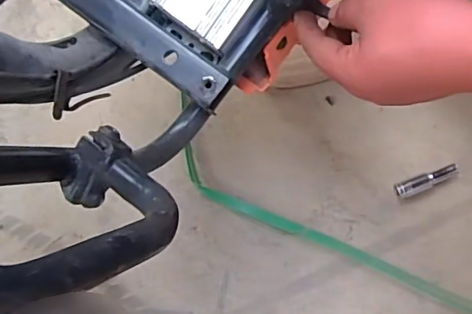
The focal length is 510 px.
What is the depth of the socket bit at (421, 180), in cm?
61.6
